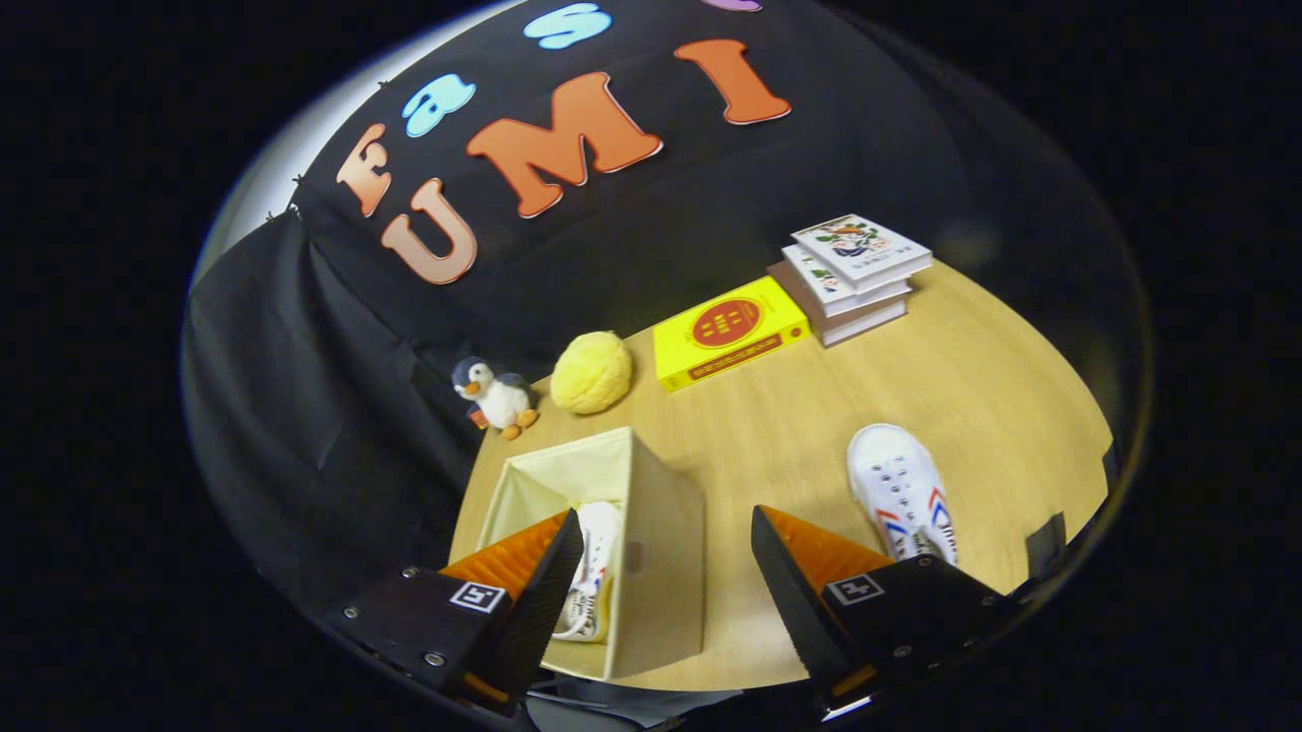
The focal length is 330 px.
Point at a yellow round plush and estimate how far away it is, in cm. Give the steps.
Location: (592, 373)
Edges: (552, 373), (633, 373)
Size in pixels = 633 - 552 = 81 px
Physical size ≈ 14.7 cm
Depth = focal length * physical size / size in pixels = 330 * 14.7 / 81 = 59.9 cm
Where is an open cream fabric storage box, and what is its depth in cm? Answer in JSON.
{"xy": [651, 539], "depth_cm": 24.4}
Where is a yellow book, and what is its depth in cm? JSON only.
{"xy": [726, 329], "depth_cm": 55.5}
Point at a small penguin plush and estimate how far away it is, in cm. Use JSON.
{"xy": [495, 397], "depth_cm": 68.0}
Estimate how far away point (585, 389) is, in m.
0.576
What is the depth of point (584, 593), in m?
0.287
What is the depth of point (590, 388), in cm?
57.5
